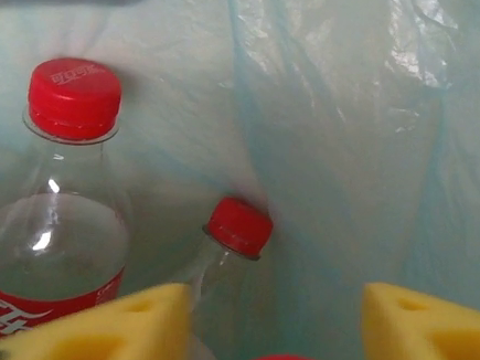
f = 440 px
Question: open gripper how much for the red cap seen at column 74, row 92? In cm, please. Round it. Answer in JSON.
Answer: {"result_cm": 3}

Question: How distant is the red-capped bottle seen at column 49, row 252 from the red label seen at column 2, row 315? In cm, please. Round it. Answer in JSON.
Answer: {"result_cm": 3}

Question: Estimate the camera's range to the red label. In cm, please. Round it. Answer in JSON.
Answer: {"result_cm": 16}

